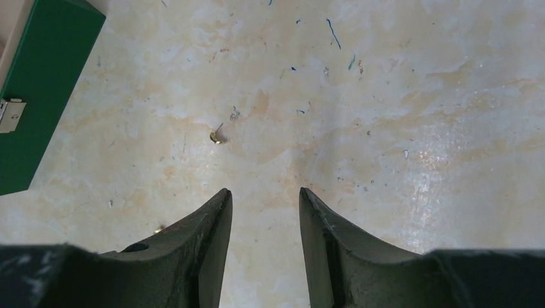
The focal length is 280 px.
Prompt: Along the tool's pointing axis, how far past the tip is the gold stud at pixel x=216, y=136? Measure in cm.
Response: 9.1 centimeters

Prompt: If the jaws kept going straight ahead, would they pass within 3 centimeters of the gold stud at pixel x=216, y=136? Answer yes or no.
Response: no

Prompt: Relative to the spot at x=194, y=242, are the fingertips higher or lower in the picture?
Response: higher

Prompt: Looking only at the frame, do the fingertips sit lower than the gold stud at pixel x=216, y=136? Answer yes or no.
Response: yes

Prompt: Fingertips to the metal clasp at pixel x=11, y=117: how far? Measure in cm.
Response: 25.8 centimeters

